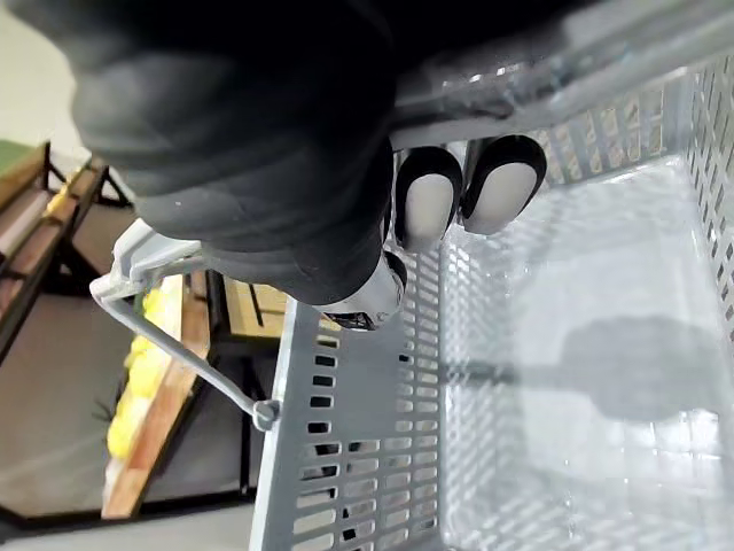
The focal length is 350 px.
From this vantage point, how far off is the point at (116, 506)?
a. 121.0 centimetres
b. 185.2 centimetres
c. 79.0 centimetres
c. 79.0 centimetres
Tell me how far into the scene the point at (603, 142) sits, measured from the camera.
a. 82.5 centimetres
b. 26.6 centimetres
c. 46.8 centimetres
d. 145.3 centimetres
b. 26.6 centimetres
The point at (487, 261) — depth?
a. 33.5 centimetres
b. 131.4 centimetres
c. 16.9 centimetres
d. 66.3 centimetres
a. 33.5 centimetres
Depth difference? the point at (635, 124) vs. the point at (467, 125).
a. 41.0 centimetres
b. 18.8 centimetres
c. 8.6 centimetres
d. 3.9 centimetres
b. 18.8 centimetres
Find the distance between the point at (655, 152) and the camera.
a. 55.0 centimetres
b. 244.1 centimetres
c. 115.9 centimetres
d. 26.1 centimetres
d. 26.1 centimetres
